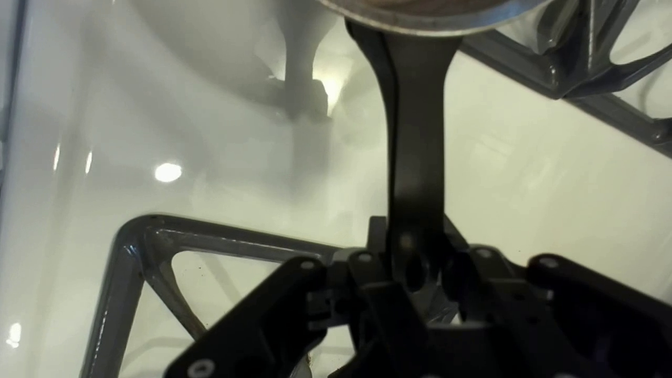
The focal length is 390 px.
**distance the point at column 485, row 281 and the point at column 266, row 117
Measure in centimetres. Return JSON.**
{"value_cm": 14}

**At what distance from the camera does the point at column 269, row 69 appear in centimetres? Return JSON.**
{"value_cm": 20}

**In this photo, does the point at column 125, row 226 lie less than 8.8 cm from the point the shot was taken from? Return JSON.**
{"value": false}

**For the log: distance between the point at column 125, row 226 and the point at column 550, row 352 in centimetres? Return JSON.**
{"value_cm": 20}

